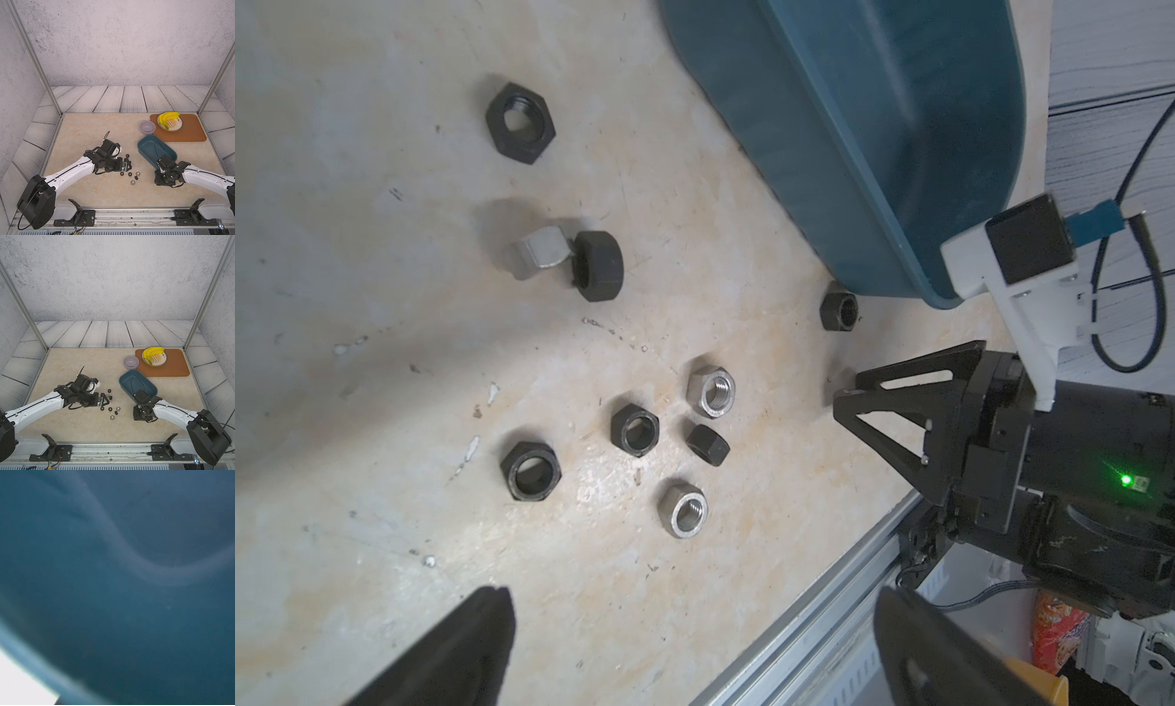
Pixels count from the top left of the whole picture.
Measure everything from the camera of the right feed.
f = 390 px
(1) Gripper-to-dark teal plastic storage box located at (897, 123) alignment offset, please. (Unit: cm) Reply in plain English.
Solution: 15.2 cm to the right and 10.9 cm up to line up with the dark teal plastic storage box located at (897, 123).
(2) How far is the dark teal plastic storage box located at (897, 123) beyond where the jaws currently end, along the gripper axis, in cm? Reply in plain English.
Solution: I'd say 25.9 cm.
